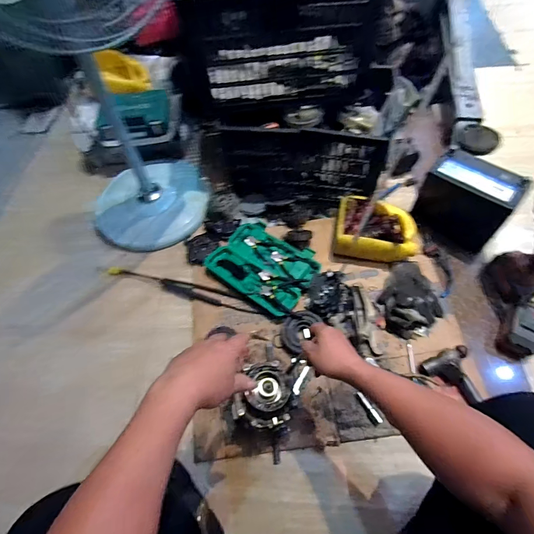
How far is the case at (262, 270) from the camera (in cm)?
97.9
